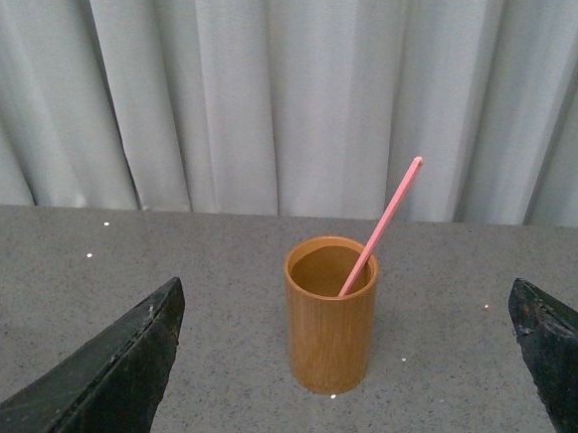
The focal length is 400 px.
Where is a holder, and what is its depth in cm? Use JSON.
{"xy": [331, 328], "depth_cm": 32.8}
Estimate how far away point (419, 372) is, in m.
0.396
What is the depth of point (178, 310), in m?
0.096
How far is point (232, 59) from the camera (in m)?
0.501
